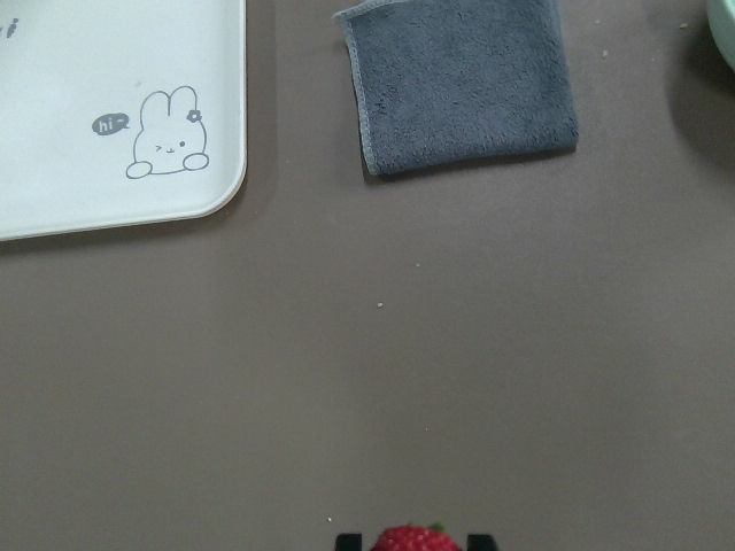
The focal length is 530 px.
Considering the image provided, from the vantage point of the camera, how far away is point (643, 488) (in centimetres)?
26.2

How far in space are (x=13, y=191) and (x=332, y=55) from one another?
24.6cm

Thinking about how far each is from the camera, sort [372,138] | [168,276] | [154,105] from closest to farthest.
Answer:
[372,138], [168,276], [154,105]

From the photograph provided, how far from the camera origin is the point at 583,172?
30.1cm

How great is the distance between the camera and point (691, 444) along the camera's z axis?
0.860 feet

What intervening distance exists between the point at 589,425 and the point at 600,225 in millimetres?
107

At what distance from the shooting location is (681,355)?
272 millimetres

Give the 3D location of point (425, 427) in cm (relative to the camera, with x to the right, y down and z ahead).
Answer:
(3.1, 8.4, 28.9)

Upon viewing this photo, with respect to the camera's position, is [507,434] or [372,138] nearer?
[507,434]

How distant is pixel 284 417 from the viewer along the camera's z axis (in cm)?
30.6

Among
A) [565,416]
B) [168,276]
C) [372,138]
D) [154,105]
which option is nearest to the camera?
[565,416]

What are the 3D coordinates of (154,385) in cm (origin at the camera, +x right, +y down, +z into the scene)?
(-13.2, 6.8, 32.6)

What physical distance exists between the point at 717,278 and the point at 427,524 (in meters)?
0.198

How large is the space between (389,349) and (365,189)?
0.322 feet

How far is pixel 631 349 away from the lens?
0.908ft

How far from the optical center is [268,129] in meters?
0.347

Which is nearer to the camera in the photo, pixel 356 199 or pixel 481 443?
pixel 481 443

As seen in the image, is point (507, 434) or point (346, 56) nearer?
point (507, 434)

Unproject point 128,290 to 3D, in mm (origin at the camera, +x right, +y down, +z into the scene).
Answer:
(-156, 11, 344)

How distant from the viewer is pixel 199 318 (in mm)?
330

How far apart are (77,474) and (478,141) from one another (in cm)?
31.2

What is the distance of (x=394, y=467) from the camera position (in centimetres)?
28.8

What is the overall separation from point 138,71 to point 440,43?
8.46 inches
